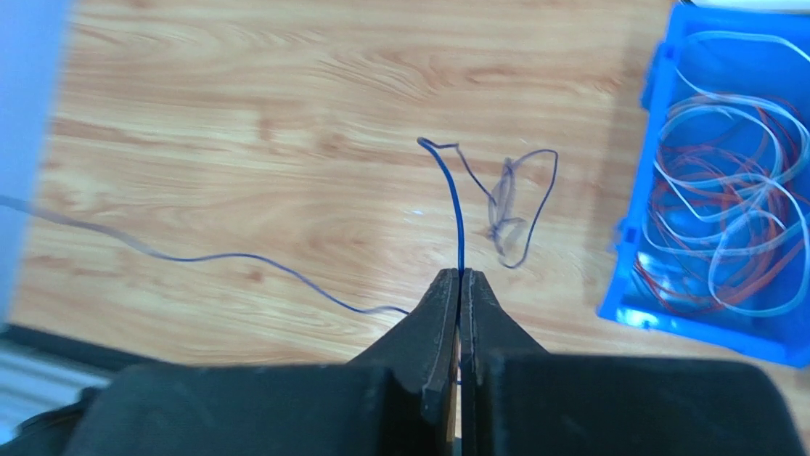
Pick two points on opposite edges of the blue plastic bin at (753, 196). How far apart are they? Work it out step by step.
Actual size ≈ 24.4 cm
Endpoints: (723, 345), (791, 15)
Size in the image = √((791 − 723)² + (345 − 15)²) = 337 px
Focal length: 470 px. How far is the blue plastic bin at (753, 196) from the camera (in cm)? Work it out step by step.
Depth = focal length × actual size ÷ size in the image = 470 × 24.4 ÷ 337 = 34.0 cm
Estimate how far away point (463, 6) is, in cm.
49.2
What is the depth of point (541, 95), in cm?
46.5
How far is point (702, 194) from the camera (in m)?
0.415
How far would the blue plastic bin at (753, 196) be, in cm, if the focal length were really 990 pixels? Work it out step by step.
Depth = focal length × actual size ÷ size in the image = 990 × 24.4 ÷ 337 = 71.7 cm
